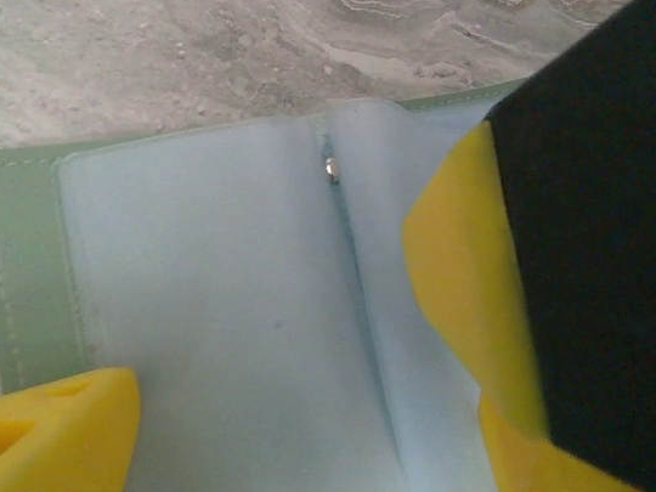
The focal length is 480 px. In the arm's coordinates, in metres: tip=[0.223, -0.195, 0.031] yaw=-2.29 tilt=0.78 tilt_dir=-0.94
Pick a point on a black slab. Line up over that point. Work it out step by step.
Black slab: pixel (601, 264)
Spot straight below the gripper: (293, 391)
Gap right in the picture ≈ 0.014 m
Gap up in the picture ≈ 0.015 m
Picture right, in the arm's axes = (cos(yaw), sin(yaw)) = (cos(-2.29), sin(-2.29)) = (-0.659, -0.752)
Picture up, in the arm's axes = (-sin(yaw), cos(yaw)) = (0.752, -0.659)
Move = gap right · picture right + gap up · picture up = 0.014 · (-0.659, -0.752) + 0.015 · (0.752, -0.659) = (0.002, -0.020) m
New position = tip + move = (0.223, -0.195) + (0.002, -0.020) = (0.225, -0.215) m
Length of the move = √(0.002² + (-0.020)²) = 0.02010 m
Lined up before moving (within 0.02 m)? 0.02010 ≥ 0.02, so no
